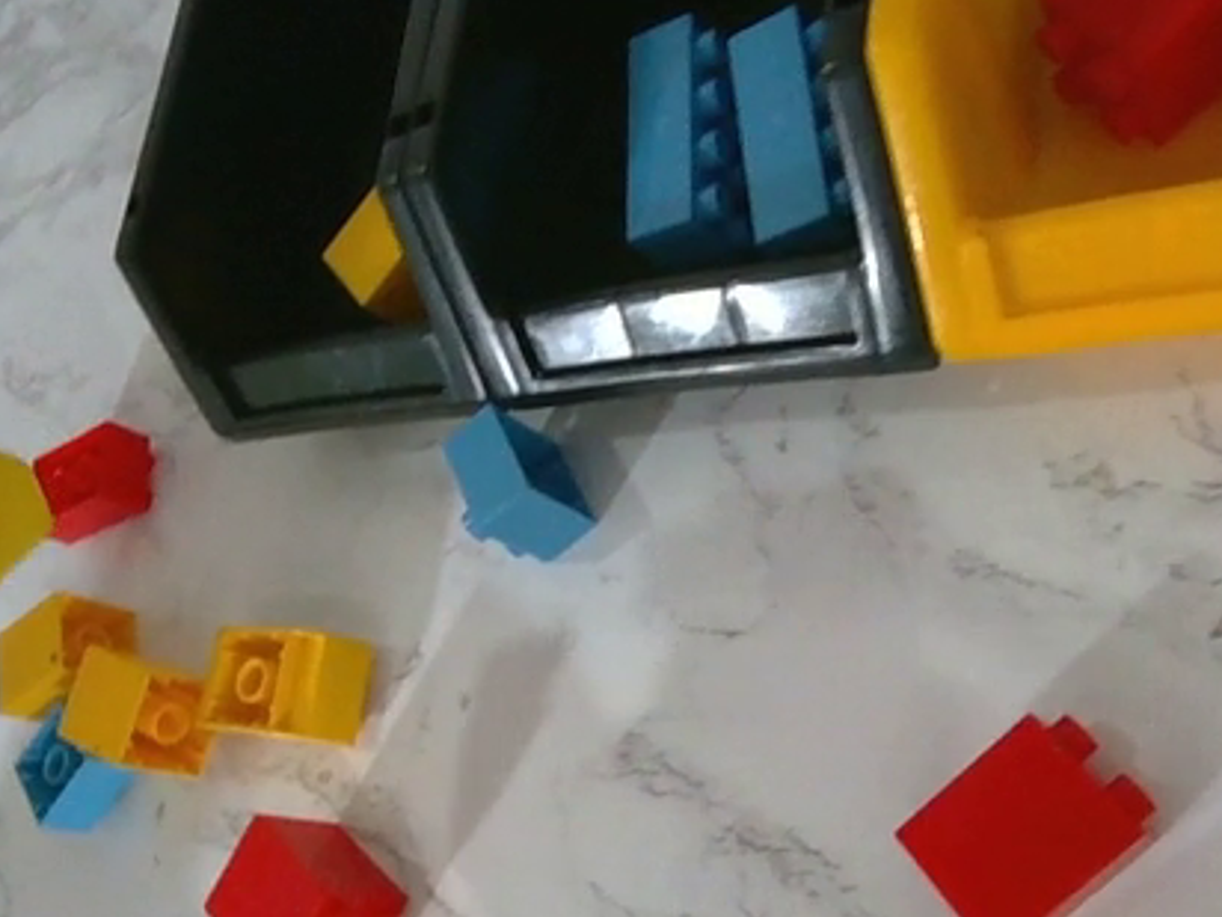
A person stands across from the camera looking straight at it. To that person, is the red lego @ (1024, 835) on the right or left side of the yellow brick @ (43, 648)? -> left
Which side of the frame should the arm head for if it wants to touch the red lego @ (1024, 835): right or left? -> right
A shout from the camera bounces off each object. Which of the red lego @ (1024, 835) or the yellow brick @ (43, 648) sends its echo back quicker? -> the red lego
